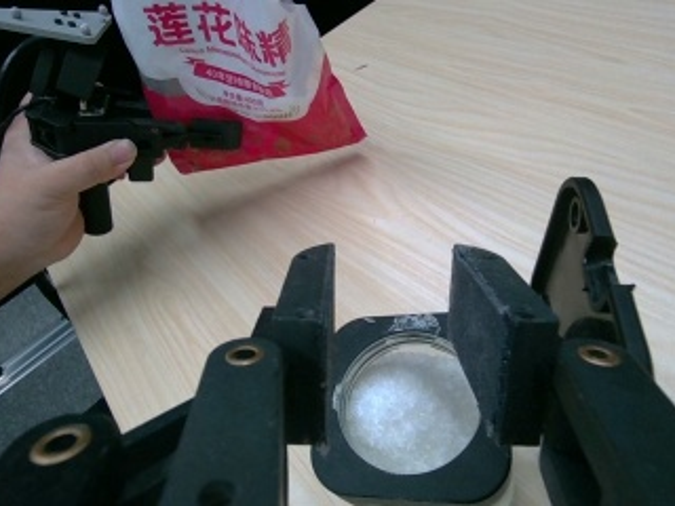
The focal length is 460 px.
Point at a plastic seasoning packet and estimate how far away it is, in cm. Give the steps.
Location: (228, 55)
Edges: (145, 88), (328, 59)
Size in the image = sqrt((328 - 145)^2 + (88 - 59)^2) = 185 px
Physical size: about 12.8 cm
Distance from the camera = focal length * physical size / size in the image = 460 * 12.8 / 185 = 31.8 cm
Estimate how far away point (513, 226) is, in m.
0.317
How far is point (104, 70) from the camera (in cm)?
31.3
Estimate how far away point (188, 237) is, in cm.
40.7
